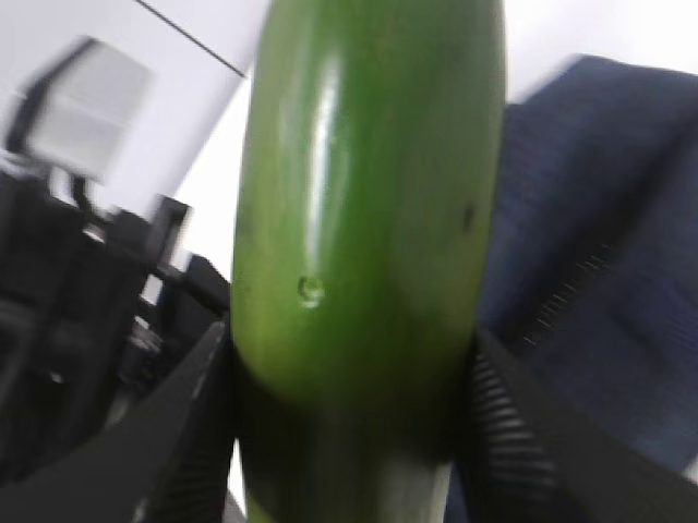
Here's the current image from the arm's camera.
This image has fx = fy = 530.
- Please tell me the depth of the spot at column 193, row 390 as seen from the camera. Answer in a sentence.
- Measured from the camera, the spot at column 193, row 390 is 8.7 cm away.
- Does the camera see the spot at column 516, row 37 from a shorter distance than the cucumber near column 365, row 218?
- no
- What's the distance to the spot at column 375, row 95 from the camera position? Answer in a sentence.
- Judging by eye, the spot at column 375, row 95 is 7.7 cm from the camera.
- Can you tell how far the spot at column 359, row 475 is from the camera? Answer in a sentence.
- In this image, the depth of the spot at column 359, row 475 is roughly 9.2 cm.
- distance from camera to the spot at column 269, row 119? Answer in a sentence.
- From the lens, the spot at column 269, row 119 is about 8.4 cm away.
